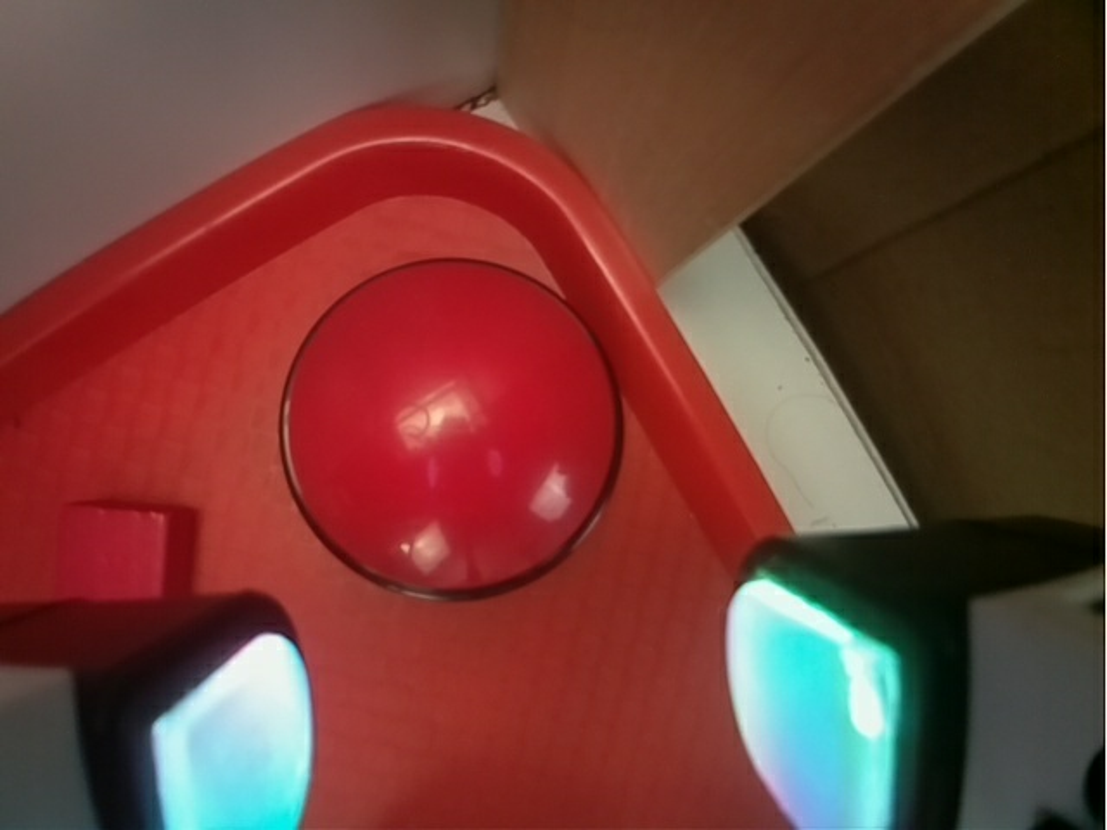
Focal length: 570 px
Question: Planning a pinch grasp on the red button: how wide is it? In centimetres, please. Number only.
Answer: 7.3

